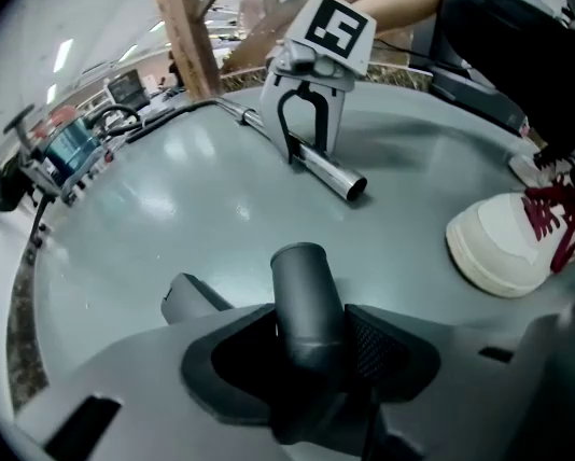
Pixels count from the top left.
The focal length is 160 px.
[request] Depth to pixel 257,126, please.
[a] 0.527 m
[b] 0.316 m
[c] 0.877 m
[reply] b
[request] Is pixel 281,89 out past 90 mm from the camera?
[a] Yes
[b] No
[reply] a
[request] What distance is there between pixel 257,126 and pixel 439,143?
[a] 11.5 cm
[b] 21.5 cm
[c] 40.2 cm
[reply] c
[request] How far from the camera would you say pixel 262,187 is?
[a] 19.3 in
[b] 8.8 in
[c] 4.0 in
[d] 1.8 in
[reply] b
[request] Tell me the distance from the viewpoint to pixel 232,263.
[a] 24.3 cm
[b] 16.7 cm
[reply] b
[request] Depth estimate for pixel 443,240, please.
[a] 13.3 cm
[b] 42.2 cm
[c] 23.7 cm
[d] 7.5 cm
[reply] a
